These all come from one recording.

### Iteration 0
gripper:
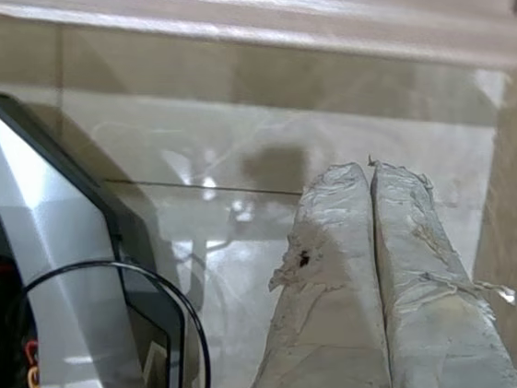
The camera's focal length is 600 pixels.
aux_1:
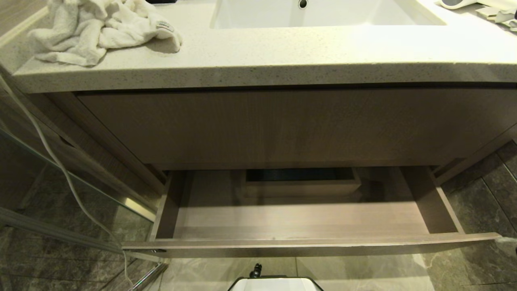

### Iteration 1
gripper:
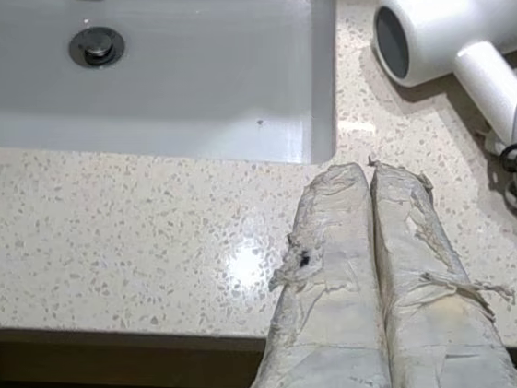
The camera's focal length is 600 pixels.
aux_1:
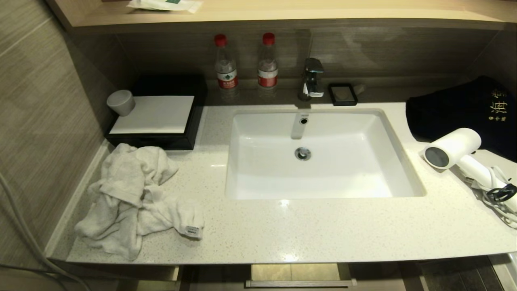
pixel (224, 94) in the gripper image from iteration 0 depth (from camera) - 74.8 cm
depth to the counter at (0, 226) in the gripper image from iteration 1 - 38.4 cm
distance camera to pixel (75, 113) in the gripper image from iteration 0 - 75.4 cm
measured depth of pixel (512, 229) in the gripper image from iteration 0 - 71.5 cm
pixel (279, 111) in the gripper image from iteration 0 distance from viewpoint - 75.3 cm
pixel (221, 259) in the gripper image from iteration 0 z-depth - 79.4 cm
